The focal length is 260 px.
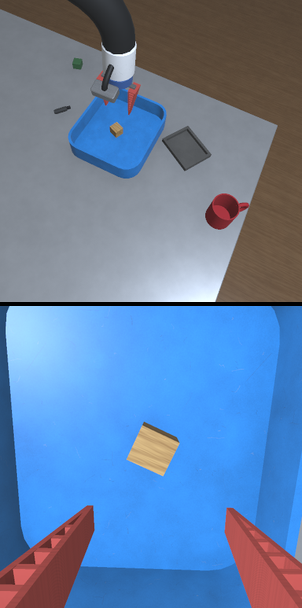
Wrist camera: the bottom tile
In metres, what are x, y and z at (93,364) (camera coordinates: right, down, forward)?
(-0.042, -0.068, 0.196)

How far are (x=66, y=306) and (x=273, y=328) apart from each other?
5.84 inches

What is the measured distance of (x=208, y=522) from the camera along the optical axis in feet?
0.731

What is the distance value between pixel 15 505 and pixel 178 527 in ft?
0.442

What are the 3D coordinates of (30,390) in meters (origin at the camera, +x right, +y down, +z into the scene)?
(-0.091, -0.050, 0.201)

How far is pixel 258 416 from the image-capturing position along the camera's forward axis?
202mm

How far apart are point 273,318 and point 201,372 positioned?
63mm

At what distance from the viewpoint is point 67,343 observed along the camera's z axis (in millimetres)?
193

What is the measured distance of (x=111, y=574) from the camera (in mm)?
225

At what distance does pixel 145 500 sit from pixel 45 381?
0.394ft

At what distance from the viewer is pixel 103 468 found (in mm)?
214

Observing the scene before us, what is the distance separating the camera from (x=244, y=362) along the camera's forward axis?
0.194 m

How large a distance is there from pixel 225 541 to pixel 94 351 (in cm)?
18.6

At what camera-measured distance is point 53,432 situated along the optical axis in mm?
208

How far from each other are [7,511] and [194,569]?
0.162 m

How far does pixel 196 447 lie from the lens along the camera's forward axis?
20.9 centimetres

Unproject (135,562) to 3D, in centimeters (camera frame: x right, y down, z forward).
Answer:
(-1.4, 9.3, 23.3)

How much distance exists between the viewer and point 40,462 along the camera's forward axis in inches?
8.43
